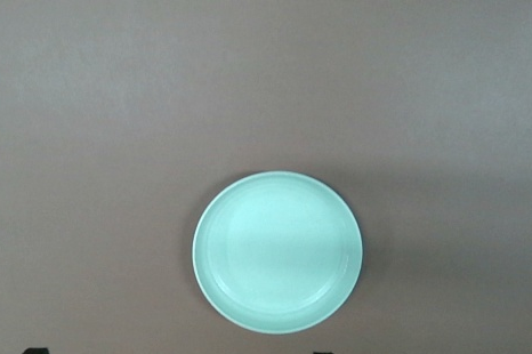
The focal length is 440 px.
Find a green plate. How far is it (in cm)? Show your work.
Location: (276, 255)
Edge pixels: (193, 252), (362, 252)
Size in the image = 362 - 193 = 169 px
Actual size: about 20.0 cm
Depth = focal length * actual size / size in the image = 440 * 20.0 / 169 = 52.1 cm
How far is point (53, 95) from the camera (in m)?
0.529
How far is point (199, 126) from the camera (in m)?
0.526
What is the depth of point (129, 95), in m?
0.524
